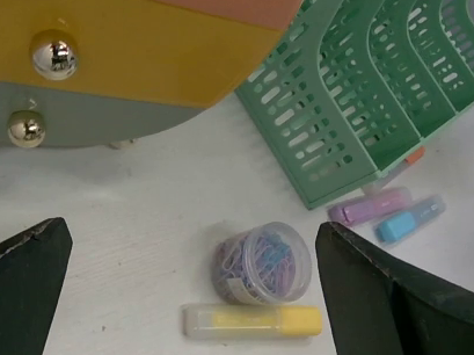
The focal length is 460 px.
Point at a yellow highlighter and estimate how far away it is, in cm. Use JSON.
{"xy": [253, 319], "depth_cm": 34.8}
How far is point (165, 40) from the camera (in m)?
0.223
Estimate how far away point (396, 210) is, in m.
0.485
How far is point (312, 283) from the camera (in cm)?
40.7
